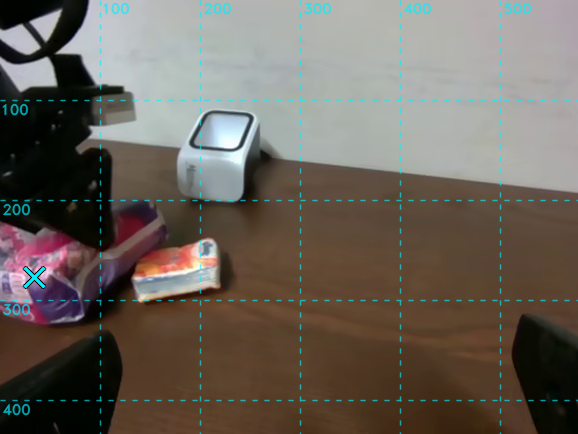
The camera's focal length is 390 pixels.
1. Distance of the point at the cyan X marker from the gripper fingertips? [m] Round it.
0.28 meters
